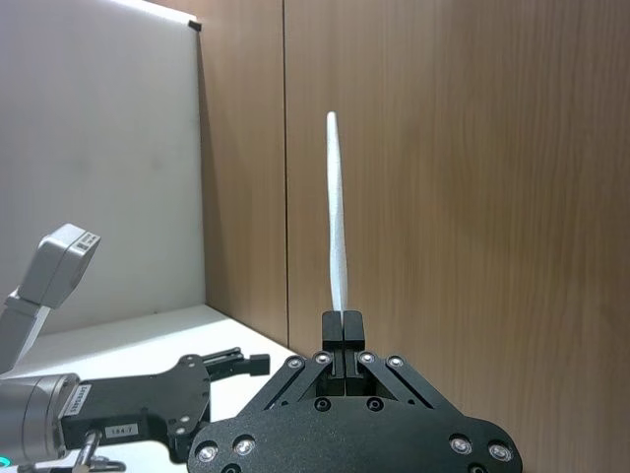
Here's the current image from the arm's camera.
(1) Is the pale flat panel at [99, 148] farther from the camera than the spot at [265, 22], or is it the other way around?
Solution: The pale flat panel at [99, 148]
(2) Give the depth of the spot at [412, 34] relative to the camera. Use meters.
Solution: 0.438 meters
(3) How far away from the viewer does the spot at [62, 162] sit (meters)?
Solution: 0.721 meters
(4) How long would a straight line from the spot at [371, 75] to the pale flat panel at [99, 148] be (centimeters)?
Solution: 56.8 centimeters
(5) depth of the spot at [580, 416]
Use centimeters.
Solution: 34.0 centimeters
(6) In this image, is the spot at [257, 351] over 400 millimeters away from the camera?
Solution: Yes
